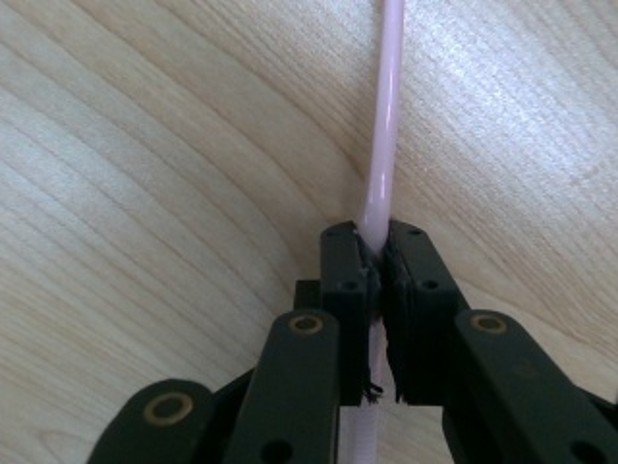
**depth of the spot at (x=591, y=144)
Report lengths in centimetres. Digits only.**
9.9

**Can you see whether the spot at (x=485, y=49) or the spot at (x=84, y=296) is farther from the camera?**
spot at (x=84, y=296)

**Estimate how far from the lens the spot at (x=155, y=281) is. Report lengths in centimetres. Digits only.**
12.1

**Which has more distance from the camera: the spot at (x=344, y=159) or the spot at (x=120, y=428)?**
spot at (x=344, y=159)

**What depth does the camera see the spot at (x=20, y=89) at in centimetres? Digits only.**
10.9

